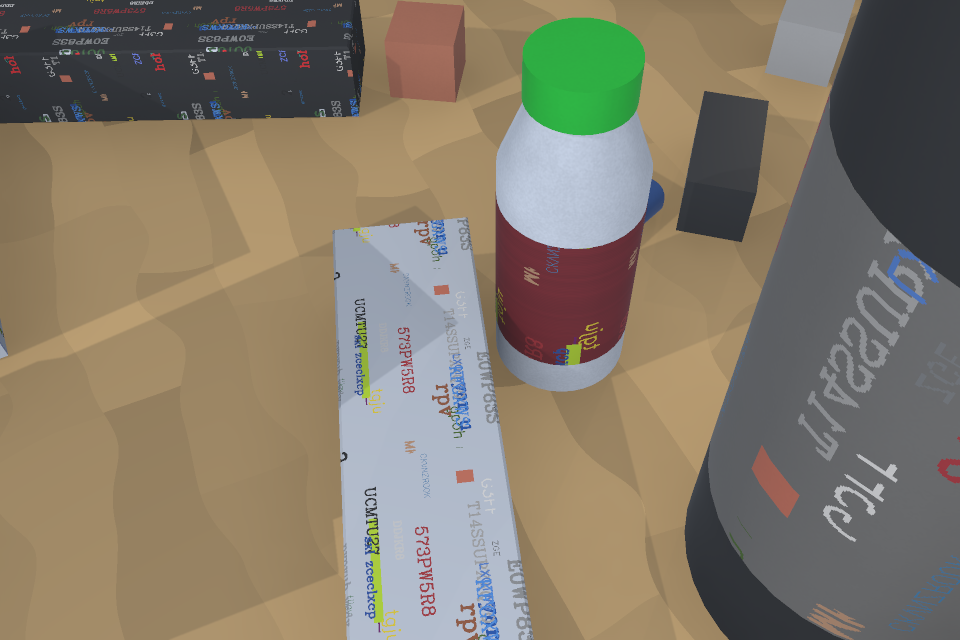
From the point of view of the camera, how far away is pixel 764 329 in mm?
196

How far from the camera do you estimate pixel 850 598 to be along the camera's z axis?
20.7 centimetres

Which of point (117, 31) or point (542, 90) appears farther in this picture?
point (117, 31)

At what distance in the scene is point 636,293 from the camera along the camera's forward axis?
33.7 centimetres

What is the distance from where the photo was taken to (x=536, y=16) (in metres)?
0.440

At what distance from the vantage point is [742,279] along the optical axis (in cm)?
34.1

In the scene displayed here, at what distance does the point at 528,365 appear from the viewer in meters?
0.306

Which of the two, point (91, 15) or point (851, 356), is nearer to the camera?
point (851, 356)

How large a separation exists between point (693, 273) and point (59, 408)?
0.726 feet

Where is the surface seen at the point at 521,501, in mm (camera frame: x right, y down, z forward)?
(13, 55, 288)

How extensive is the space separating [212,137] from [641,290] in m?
0.187

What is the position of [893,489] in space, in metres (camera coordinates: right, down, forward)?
(0.075, 0.031, 0.174)

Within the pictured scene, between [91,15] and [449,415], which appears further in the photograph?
[91,15]

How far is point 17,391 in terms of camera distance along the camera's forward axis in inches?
12.41

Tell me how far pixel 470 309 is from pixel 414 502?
0.065 m

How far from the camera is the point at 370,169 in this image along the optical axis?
378mm
